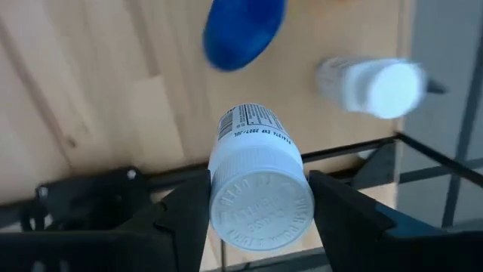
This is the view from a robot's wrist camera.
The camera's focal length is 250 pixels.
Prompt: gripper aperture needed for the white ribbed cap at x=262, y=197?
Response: approximately 4 centimetres

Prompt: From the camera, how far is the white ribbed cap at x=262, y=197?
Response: approximately 10 centimetres

